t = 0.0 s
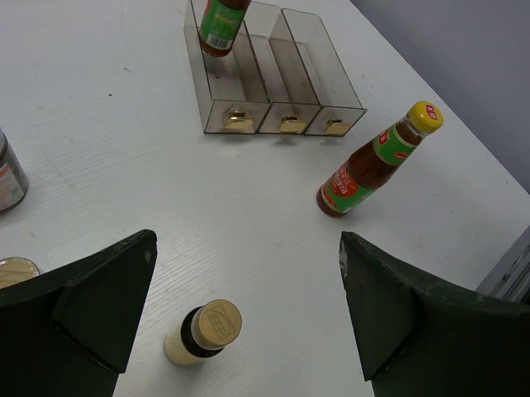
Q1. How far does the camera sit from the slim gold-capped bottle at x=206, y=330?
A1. 19.8 centimetres

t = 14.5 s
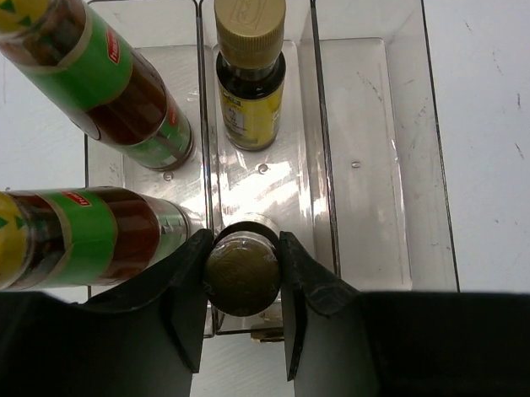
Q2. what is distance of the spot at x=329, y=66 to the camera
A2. 28.8 centimetres

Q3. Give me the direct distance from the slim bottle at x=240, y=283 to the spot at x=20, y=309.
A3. 8.1 centimetres

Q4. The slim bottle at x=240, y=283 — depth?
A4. 11.2 centimetres

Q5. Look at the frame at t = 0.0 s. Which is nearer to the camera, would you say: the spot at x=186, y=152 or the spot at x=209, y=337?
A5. the spot at x=209, y=337

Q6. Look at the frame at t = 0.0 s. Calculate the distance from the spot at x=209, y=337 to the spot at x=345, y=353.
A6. 24.0 centimetres

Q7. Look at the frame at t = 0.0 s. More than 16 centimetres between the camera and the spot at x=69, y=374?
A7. no

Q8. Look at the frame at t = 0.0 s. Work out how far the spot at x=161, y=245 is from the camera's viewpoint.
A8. 36.4 centimetres

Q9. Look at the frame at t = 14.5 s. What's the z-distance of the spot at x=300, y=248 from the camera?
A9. 11.9 centimetres

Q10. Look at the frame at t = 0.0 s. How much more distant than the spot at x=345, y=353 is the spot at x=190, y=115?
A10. 8.4 centimetres

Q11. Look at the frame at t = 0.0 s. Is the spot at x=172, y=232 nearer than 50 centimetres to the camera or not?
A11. yes

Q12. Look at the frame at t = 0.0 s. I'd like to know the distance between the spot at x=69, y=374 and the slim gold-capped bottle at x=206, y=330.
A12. 12.1 centimetres

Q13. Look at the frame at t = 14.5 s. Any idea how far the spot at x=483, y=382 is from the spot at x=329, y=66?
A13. 29.3 centimetres

